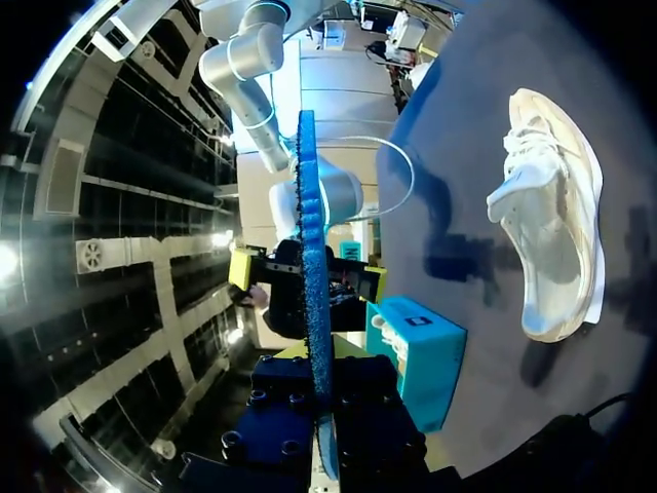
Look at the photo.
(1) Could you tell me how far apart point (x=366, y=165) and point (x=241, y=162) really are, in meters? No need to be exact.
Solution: roughly 1.31 m
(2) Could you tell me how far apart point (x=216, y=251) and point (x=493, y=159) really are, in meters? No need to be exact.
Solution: roughly 6.73 m
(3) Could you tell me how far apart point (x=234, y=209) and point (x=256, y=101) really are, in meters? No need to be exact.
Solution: roughly 6.83 m
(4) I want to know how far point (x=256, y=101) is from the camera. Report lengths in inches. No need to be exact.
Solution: Close to 16 in.
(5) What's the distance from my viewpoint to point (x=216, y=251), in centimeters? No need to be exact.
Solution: Maybe 594 cm.
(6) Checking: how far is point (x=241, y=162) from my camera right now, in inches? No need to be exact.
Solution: 80 in, roughly.
